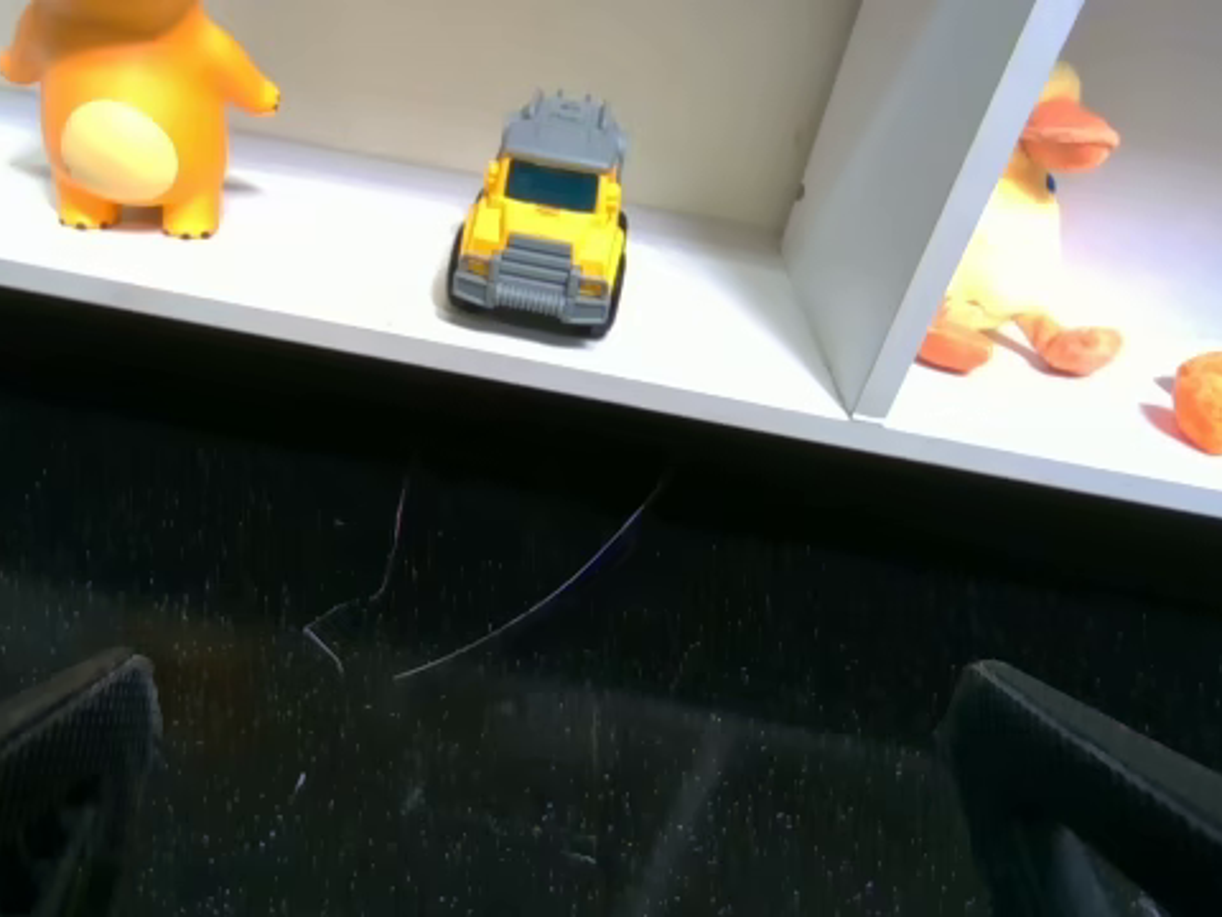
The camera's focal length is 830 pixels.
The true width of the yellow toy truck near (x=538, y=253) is 0.051 m.
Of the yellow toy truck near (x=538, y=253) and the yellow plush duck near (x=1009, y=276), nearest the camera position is the yellow toy truck.
